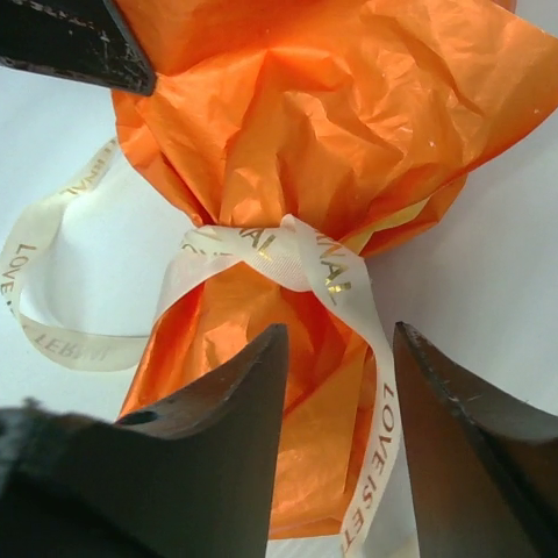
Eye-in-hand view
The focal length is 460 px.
Prompt: The cream ribbon at column 290, row 255 sits on which side of the fingers, left or right?
Response: left

Prompt: Quick one: depth of the cream ribbon at column 290, row 255?
Response: roughly 18.5 centimeters

